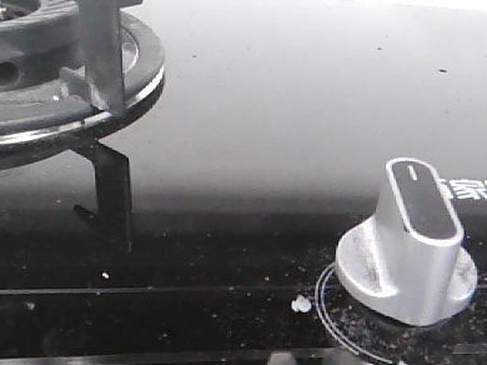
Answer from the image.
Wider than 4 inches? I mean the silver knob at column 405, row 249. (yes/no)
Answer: no
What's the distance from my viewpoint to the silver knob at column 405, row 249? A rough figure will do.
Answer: Approximately 7 inches.
